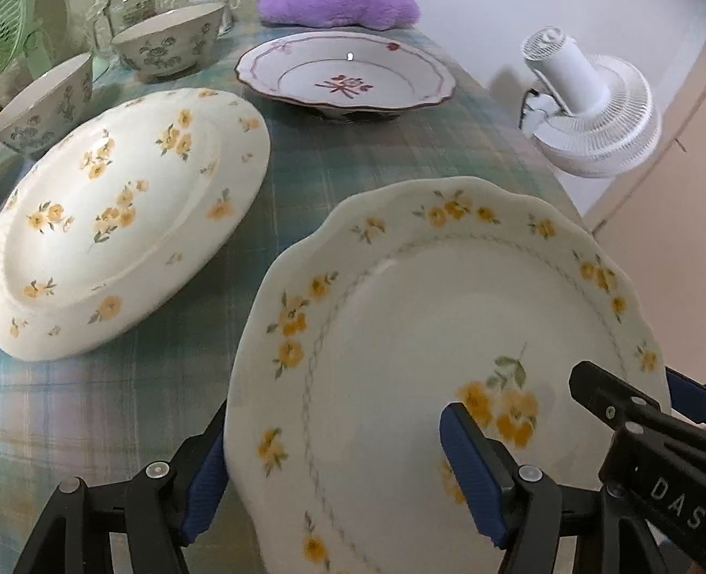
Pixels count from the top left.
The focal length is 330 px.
pixel (x=235, y=189) or pixel (x=241, y=476) in front ... pixel (x=241, y=476)
camera range to pixel (x=173, y=481) ... 6 cm
est. distance pixel (x=357, y=423) to pixel (x=358, y=370) ... 2 cm
